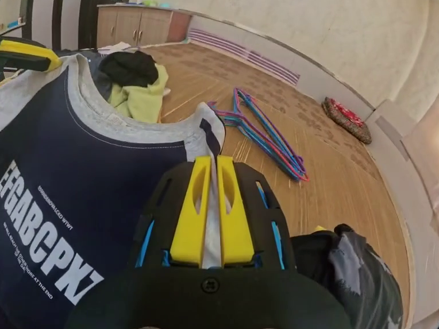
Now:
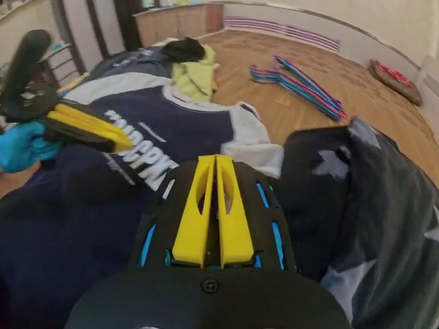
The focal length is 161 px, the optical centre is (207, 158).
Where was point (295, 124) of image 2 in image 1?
hidden
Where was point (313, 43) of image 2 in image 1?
[272, 74]
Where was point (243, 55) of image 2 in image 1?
[201, 80]
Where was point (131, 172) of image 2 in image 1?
[49, 276]
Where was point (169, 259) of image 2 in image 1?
on the gripper
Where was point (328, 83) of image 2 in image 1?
[287, 126]
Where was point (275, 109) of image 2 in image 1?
hidden
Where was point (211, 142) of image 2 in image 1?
hidden
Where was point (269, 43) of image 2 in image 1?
[229, 67]
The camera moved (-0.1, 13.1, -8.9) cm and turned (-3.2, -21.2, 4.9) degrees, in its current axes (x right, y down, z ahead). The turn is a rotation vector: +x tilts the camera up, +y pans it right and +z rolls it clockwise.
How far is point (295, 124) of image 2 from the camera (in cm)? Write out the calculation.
In image 1: hidden, so can't triangulate
Estimated depth ≈ 37.2 cm
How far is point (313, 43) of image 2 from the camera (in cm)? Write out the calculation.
In image 1: (272, 74)
Lens distortion: too large to triangulate
Estimated depth ≈ 114.1 cm
